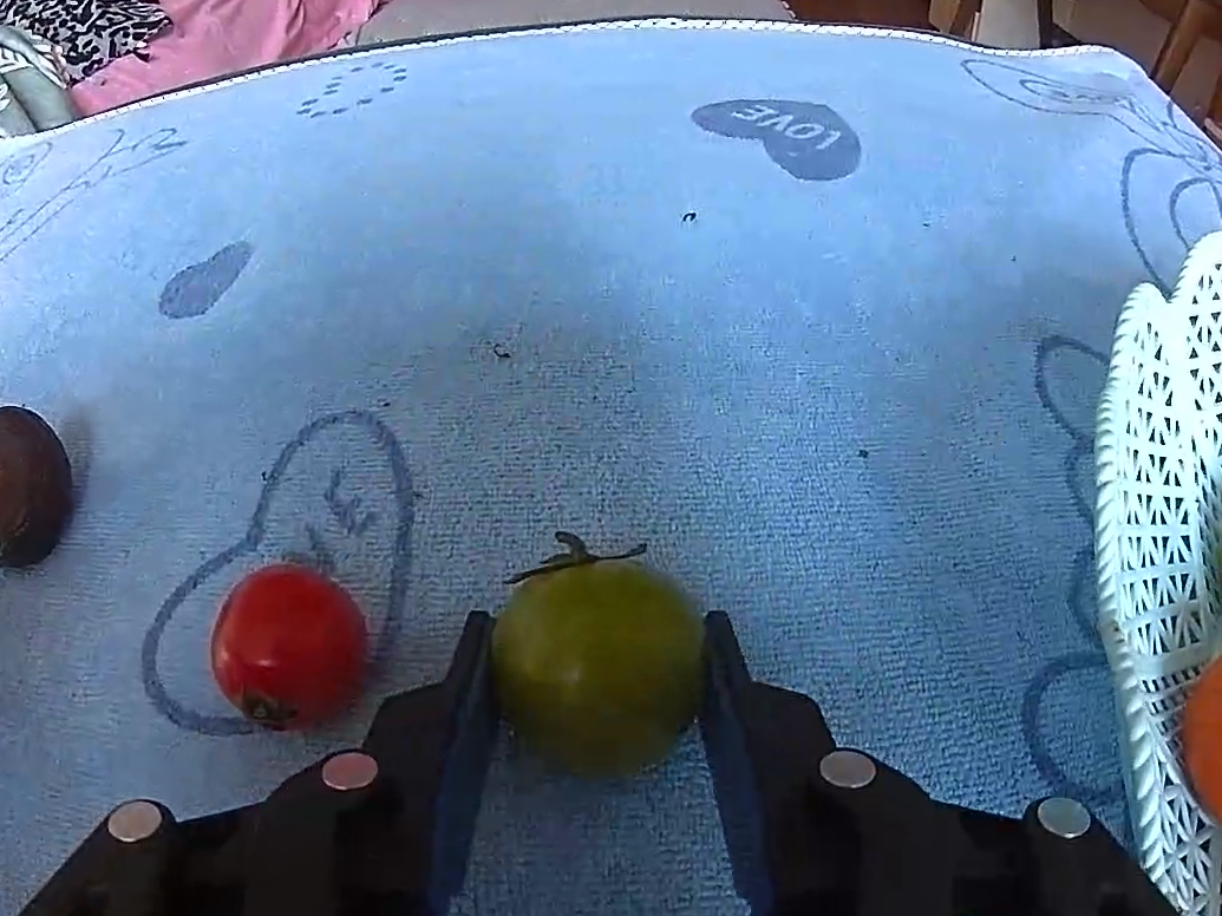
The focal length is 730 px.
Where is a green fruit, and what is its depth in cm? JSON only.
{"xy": [596, 652], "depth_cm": 10.0}
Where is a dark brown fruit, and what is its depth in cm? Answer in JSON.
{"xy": [6, 471], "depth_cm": 13.7}
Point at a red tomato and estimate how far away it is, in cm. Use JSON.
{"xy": [288, 630], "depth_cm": 11.1}
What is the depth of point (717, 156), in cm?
24.3
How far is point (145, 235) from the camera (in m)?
0.236
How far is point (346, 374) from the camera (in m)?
0.181
